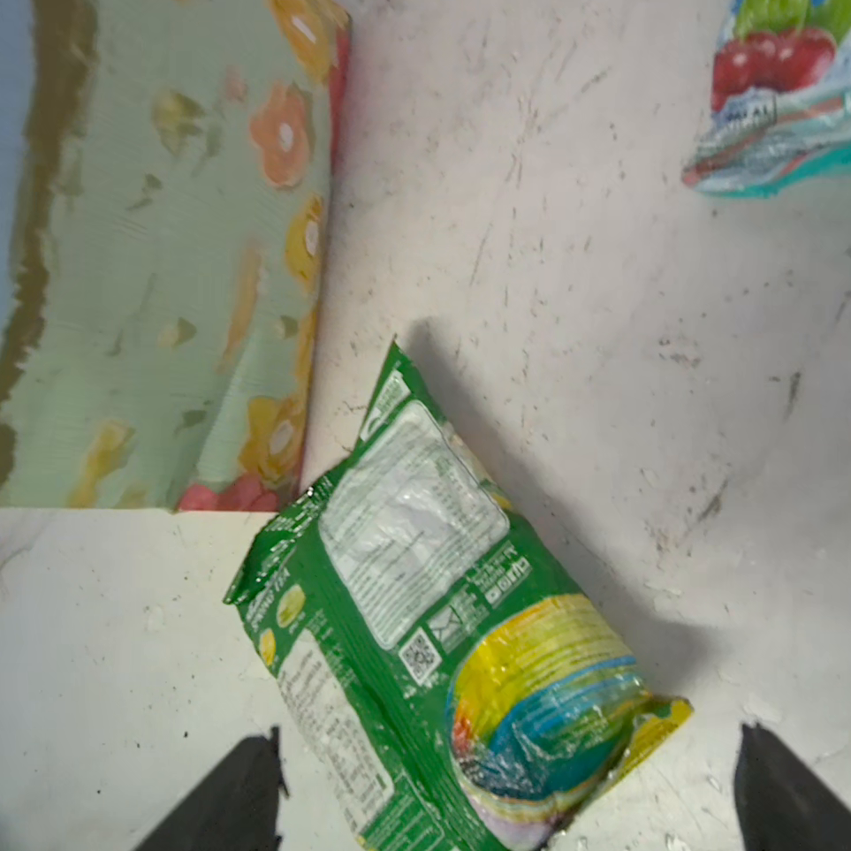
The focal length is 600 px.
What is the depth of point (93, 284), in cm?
16.8
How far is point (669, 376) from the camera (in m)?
0.182
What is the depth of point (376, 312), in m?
0.247
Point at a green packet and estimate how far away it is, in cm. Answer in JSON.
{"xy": [470, 702], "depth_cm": 17.3}
